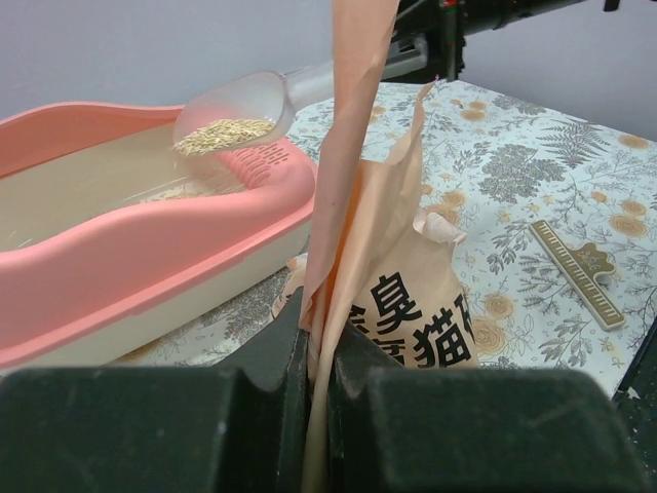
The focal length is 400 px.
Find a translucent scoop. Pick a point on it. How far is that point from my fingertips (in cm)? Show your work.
Where the fingertips would meet: at (316, 299), depth ≈ 14.9 cm
Translucent scoop: at (249, 112), depth ≈ 34.2 cm
Ahead = object depth - fingertip depth = 34.2 - 14.9 = 19.3 cm
Right of the fingertips ≈ -5.9 cm
Down from the fingertips ≈ -13.5 cm
Distance = √(ahead² + right² + down²) = √(19.3² + (-5.9)² + (-13.5)²) = 24.3 cm
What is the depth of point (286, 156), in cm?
43.3
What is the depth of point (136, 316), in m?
0.322
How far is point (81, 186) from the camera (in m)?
0.491
